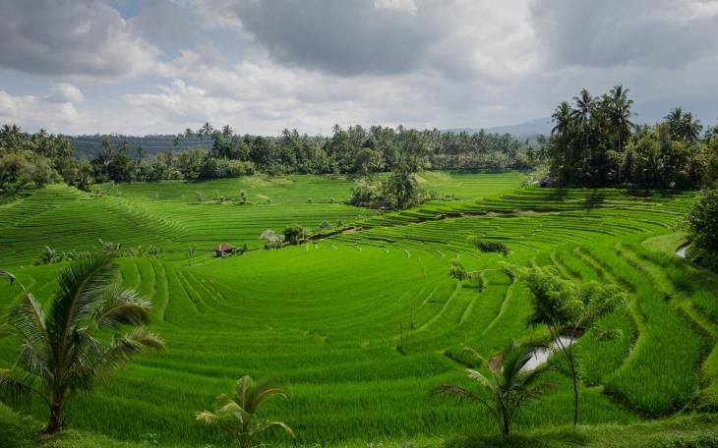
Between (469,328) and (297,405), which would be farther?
(469,328)

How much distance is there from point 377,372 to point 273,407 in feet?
14.0

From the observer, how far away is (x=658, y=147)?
57.5 metres

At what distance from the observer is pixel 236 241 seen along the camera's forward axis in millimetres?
71312

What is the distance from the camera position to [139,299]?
10.8 m

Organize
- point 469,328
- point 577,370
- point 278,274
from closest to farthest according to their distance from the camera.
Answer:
point 577,370
point 469,328
point 278,274

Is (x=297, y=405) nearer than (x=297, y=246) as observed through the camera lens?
Yes

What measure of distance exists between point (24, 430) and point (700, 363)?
1845 centimetres

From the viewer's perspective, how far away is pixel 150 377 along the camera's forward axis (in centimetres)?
1486

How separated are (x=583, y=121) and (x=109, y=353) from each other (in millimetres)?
76272

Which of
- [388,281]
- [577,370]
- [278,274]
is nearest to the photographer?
[577,370]

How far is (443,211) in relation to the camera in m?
66.8

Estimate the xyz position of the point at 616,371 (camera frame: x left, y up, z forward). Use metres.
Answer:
(-8.09, -4.65, 14.05)

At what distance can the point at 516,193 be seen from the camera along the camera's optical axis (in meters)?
66.8

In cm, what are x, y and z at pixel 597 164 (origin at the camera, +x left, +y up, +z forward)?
(-3565, 889, 6681)

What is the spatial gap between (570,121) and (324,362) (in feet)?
231

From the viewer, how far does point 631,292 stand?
2056cm

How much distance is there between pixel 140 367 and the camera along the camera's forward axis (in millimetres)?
16000

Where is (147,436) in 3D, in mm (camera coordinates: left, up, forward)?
(5271, -5296, 11117)

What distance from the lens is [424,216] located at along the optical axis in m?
67.5

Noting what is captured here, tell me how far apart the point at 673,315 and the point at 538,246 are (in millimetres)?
21618

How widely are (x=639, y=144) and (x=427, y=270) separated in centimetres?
4280

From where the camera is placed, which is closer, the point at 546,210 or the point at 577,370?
the point at 577,370
